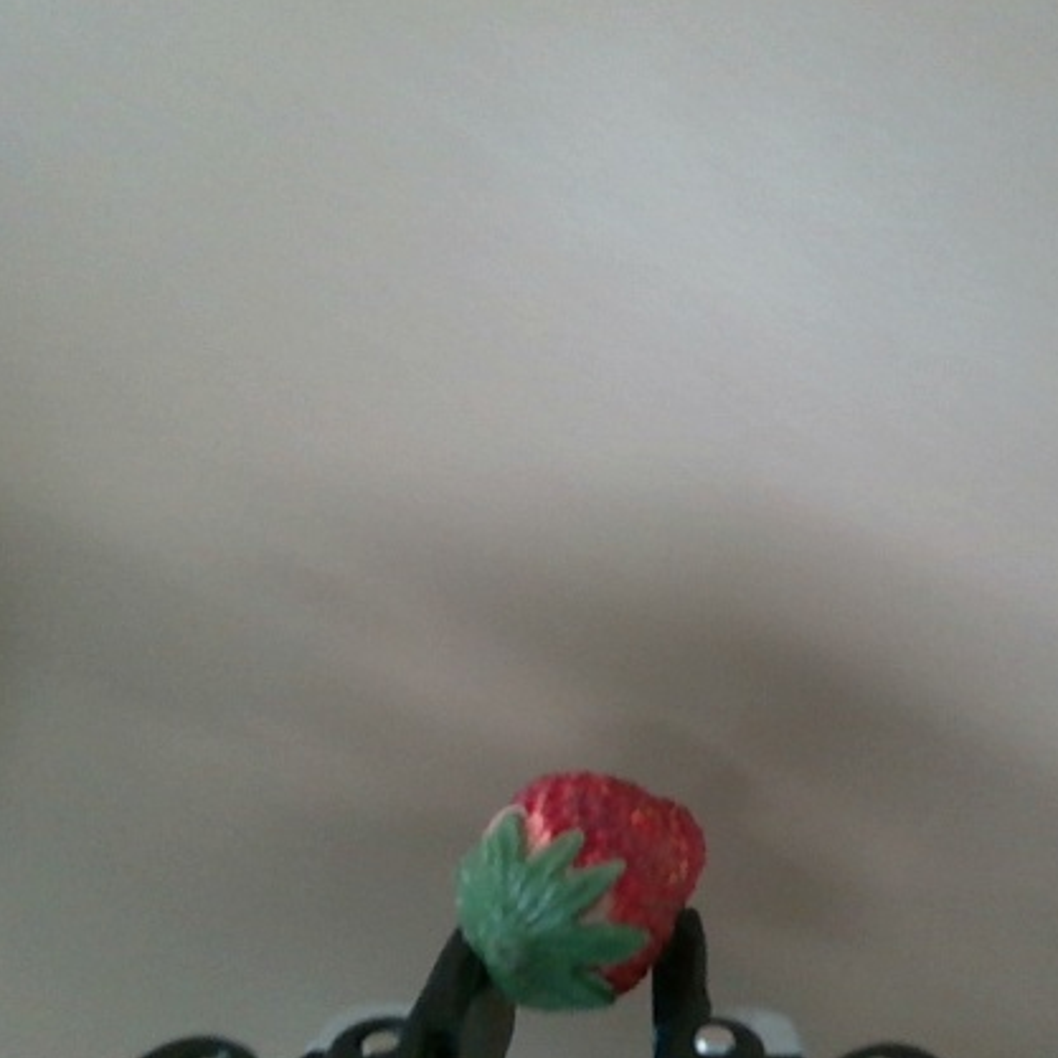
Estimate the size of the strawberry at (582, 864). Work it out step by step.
True span ≈ 3.5 cm
Edges: (515, 1000), (625, 780)
Apparent span = √((625 − 515)² + (1000 − 780)²) = 246 px
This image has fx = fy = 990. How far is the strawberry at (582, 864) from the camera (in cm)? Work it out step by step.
Depth = focal length × true span ÷ apparent span = 990 × 3.5 ÷ 246 = 14.1 cm
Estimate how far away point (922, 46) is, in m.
0.20
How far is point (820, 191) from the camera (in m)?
0.21
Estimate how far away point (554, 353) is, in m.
0.22
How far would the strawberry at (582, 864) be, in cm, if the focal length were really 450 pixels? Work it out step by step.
Depth = focal length × true span ÷ apparent span = 450 × 3.5 ÷ 246 = 6.4 cm
